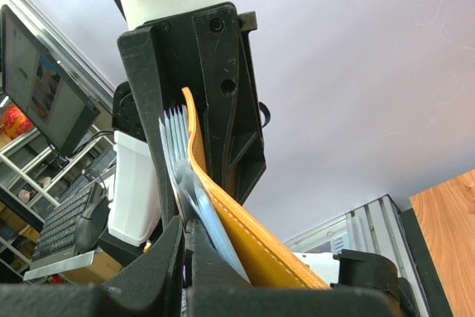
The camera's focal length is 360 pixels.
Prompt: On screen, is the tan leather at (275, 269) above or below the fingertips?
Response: below

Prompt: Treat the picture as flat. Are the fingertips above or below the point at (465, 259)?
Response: above

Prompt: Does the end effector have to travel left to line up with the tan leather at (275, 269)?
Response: no

